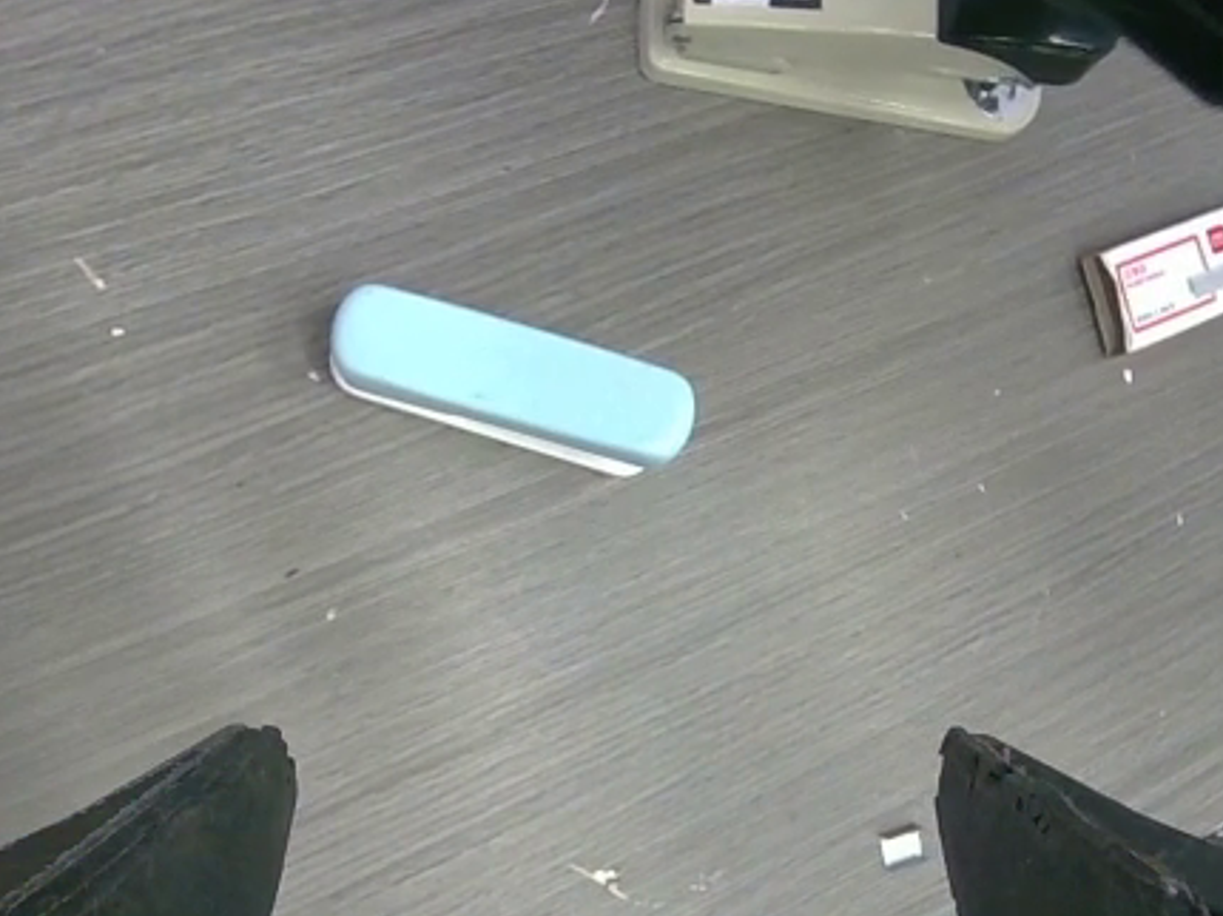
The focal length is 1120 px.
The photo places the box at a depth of 42.3 cm.
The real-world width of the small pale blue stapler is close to 3.2 cm.
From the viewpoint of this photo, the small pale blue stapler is 31.7 cm away.
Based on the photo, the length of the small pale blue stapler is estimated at 10.4 cm.
